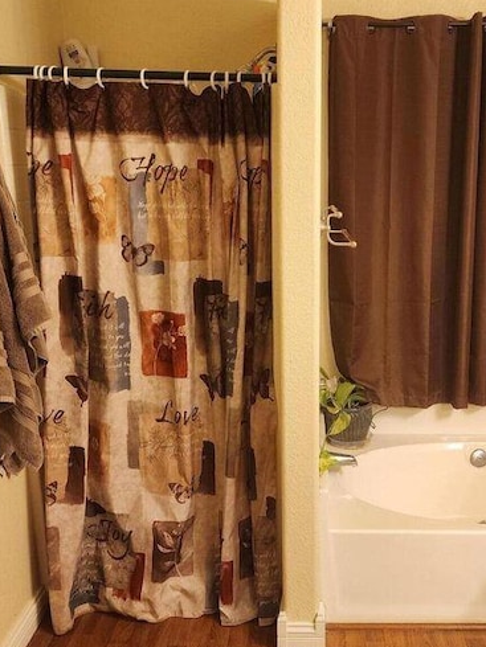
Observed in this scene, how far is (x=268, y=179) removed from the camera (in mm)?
2231

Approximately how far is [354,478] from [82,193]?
1.44m

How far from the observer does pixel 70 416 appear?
2370 millimetres

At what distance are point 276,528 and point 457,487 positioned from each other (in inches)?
37.4

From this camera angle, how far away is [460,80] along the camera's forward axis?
2.70 metres

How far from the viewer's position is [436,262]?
9.15 feet

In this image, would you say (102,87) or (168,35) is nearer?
(102,87)

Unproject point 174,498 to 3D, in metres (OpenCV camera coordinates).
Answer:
(-0.23, 0.60, 2.41)

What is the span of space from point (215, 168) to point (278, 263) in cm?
38

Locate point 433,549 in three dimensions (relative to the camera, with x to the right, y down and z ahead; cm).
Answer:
(63, 75, 226)

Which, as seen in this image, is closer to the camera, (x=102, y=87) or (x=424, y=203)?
(x=102, y=87)

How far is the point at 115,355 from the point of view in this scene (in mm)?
2349

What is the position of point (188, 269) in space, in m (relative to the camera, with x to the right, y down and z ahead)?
(-0.17, -0.17, 2.31)

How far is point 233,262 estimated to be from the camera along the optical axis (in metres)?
2.27

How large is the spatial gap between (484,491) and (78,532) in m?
1.66

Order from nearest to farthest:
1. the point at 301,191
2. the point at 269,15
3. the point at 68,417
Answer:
the point at 301,191
the point at 68,417
the point at 269,15

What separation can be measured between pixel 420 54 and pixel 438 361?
1.18 m

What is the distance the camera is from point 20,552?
2.35 m

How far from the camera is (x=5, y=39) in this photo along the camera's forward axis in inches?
91.3

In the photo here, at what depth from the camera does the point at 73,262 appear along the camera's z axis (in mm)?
2321

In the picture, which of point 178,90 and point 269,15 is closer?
point 178,90

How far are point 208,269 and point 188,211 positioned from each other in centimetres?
19

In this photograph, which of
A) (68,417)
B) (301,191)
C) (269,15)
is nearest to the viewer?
(301,191)
